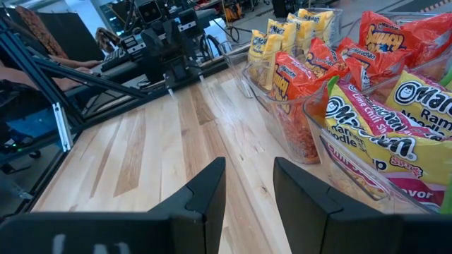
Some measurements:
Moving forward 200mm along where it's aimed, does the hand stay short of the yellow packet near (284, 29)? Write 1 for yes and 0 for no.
1
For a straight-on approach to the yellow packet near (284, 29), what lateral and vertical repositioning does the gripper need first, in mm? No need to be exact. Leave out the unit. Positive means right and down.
(+107, -84)
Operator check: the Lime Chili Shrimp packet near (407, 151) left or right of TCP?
right
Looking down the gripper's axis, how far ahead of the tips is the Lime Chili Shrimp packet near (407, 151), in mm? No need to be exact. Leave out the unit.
32
